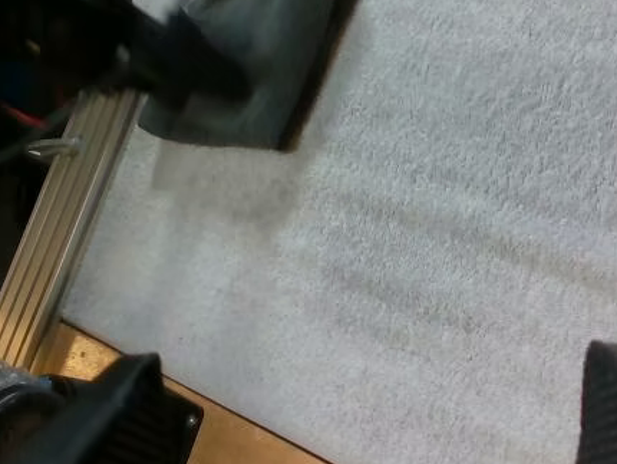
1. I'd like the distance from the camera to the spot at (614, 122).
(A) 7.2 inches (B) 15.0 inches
B
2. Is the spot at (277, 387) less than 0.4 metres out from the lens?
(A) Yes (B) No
B
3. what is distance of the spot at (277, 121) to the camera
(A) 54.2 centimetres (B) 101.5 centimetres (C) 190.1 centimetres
A
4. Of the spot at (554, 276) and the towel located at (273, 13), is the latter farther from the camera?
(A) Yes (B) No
A
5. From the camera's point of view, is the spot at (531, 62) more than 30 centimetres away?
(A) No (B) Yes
B
